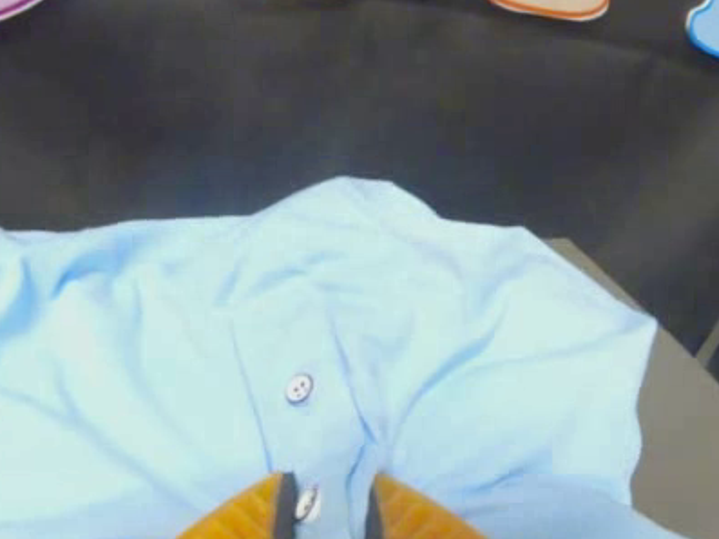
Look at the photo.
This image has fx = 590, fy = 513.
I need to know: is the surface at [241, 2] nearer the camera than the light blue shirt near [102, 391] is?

Nope

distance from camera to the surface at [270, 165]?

54.1 cm

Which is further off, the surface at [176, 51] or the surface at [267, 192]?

The surface at [267, 192]

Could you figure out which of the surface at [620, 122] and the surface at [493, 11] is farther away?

The surface at [620, 122]

